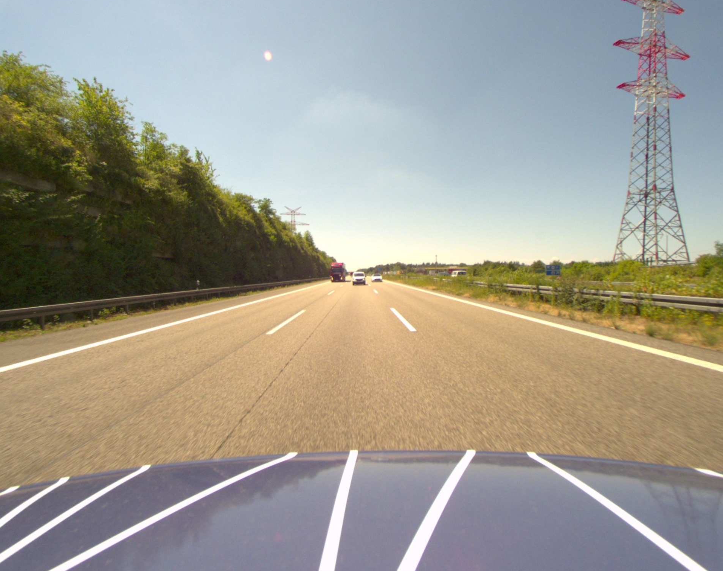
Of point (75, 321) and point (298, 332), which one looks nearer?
point (298, 332)

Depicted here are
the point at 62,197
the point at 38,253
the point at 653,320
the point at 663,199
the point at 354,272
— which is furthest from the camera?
the point at 663,199

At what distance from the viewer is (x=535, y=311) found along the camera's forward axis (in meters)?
13.3

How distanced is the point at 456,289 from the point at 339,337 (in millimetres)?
18139

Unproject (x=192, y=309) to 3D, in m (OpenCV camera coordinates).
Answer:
(-8.65, 1.23, 17.36)

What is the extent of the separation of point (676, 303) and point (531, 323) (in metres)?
3.34

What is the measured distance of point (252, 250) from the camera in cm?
4265

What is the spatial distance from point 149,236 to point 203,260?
22.3 ft

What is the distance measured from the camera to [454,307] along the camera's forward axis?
16025mm

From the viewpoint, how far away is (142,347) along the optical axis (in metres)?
8.28

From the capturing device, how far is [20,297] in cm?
1221

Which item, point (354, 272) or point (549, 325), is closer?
point (549, 325)

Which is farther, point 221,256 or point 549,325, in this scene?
point 221,256

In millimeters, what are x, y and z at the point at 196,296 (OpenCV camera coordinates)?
(-9926, 647, 20452)

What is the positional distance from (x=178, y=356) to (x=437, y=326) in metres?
6.93

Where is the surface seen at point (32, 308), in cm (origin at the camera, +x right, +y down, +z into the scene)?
(-1192, 83, 1222)

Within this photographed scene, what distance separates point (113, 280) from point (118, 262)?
940 mm

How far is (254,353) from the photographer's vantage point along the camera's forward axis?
7357 mm

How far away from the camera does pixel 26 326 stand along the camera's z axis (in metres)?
10.6

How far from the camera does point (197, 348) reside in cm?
806

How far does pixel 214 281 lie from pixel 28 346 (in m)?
19.7

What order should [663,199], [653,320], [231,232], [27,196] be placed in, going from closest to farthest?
[653,320], [27,196], [231,232], [663,199]

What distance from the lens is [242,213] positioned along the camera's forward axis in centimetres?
4121
